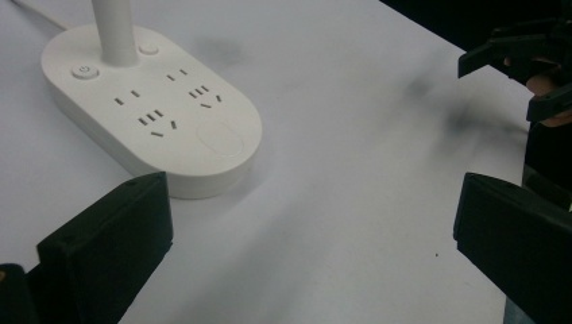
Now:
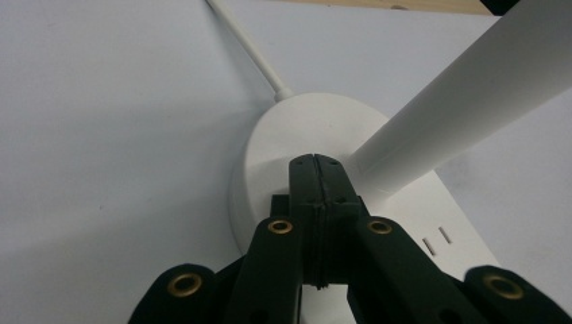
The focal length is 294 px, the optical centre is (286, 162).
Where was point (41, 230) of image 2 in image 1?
out of view
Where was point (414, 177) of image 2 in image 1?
[124, 34]
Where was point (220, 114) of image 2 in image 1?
[39, 59]
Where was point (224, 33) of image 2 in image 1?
[30, 14]
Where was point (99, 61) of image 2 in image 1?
out of view
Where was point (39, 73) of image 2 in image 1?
out of view
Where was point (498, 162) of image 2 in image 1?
[269, 46]
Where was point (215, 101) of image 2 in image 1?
[33, 53]
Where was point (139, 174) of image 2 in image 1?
out of view
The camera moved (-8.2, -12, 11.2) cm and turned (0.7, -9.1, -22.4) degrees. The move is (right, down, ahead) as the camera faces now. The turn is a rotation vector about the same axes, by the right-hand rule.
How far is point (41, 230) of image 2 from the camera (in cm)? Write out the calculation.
Match in image 1: out of view, so can't triangulate
Depth by eye ~ 10.3 cm
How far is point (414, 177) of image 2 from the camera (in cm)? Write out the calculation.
Match in image 1: (124, 34)
Lens distortion: small
Without the rotation = (124, 34) rotated by (-0.7, 9.1, 22.4) degrees = (235, 5)
Shift in x = 235 - 414 = -179 px
Pixels from centre = 235 - 286 = -51 px
Depth = (focal length * move right - pixels from centre * move ahead) / shift = (294 * (-8.2) - (-51) * 11.2) / (-179) = (-2410.8 - (-571.2)) / (-179) = -1839.6 / (-179) = 10.3 cm
